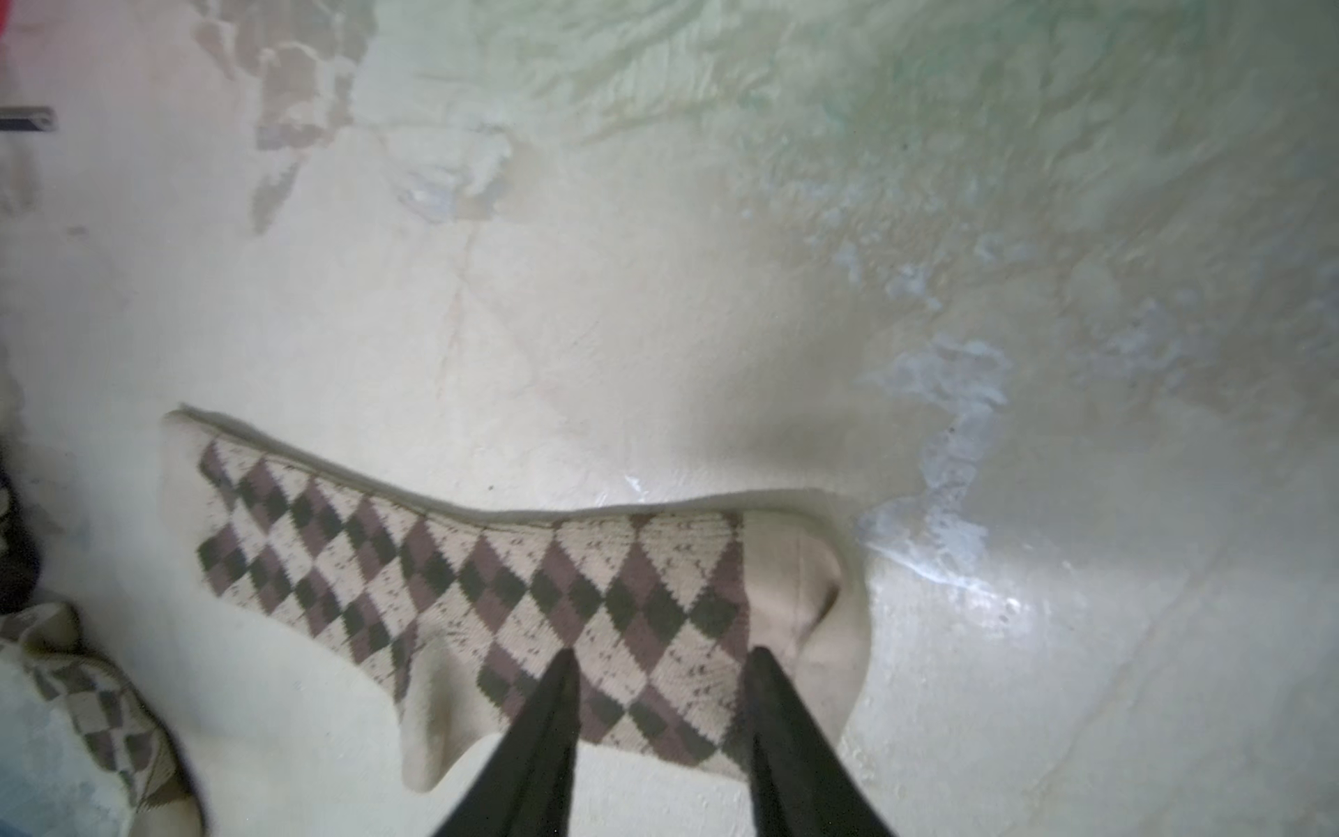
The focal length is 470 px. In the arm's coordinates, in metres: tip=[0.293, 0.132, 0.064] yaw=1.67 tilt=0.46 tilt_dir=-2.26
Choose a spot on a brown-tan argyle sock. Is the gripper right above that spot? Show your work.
Brown-tan argyle sock: pixel (448, 600)
Where the gripper would land: (713, 583)
Gap right in the picture ~ -0.103 m
Gap up in the picture ~ -0.027 m
Picture right, in the arm's axes = (cos(yaw), sin(yaw)) = (cos(1.67), sin(1.67)) = (-0.099, 0.995)
Picture up, in the arm's axes = (-sin(yaw), cos(yaw)) = (-0.995, -0.099)
Move = gap right * picture right + gap up * picture up = -0.103 * (-0.099, 0.995) + (-0.027) * (-0.995, -0.099) = (0.037, -0.100) m
Target = tip + move = (0.293, 0.132) + (0.037, -0.100) = (0.330, 0.032) m
Length of the move = sqrt(0.037**2 + (-0.100)**2) = 0.107 m
Lined up (within 0.02 m)? 0.107 >= 0.02, so no
